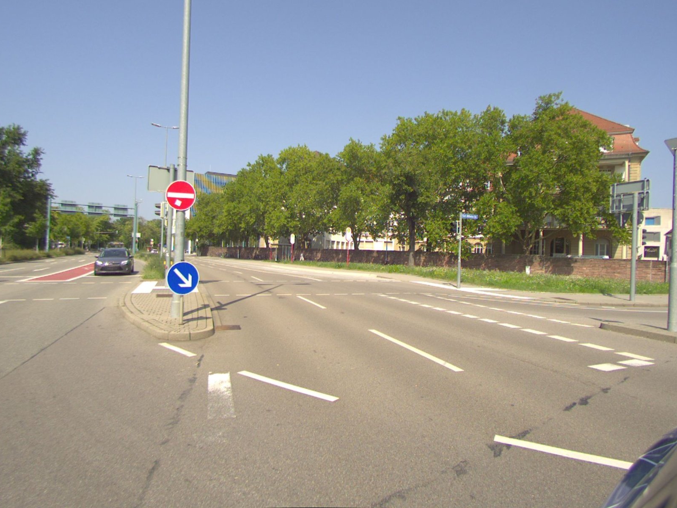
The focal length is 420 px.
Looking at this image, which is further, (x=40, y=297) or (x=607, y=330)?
(x=40, y=297)

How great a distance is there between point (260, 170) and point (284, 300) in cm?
6439

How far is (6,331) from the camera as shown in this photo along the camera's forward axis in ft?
23.5

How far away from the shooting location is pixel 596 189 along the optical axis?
147ft

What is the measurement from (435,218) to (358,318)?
47.6 metres

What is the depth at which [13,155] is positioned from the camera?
189 ft

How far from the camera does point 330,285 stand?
58.9 feet

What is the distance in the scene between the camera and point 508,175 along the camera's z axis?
49792 mm

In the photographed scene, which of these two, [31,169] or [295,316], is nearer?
[295,316]

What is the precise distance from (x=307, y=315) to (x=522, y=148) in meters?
49.9

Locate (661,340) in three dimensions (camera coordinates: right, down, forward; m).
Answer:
(5.63, 1.44, 7.68)

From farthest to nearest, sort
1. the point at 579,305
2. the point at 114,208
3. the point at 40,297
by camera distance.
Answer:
the point at 114,208
the point at 579,305
the point at 40,297

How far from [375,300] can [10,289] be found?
12599 mm

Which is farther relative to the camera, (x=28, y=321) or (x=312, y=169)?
(x=312, y=169)

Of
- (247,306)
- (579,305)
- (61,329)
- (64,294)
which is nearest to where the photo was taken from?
(61,329)

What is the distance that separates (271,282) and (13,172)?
59938 millimetres

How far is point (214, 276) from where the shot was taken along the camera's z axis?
21056 mm

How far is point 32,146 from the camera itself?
6244 cm

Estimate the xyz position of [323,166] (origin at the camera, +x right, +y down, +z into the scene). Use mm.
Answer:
(-2002, -11344, 56258)

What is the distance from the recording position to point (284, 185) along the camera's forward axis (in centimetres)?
6230

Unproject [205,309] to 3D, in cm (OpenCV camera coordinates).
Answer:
(-297, 120, 924)

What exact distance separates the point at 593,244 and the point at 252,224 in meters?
49.7

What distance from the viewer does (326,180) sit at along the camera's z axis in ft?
183
